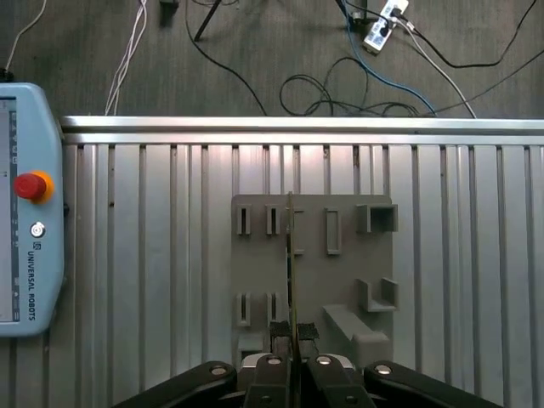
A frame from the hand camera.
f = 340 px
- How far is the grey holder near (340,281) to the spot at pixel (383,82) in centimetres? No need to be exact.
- 111 centimetres
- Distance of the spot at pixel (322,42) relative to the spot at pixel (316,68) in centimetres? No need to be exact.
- 11 centimetres
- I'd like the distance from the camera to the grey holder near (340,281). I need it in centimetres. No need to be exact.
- 43 centimetres
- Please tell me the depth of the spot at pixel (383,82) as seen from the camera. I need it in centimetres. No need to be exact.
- 131 centimetres
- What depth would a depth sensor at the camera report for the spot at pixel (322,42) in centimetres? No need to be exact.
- 130 centimetres
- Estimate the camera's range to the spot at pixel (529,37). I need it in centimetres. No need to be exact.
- 136 centimetres
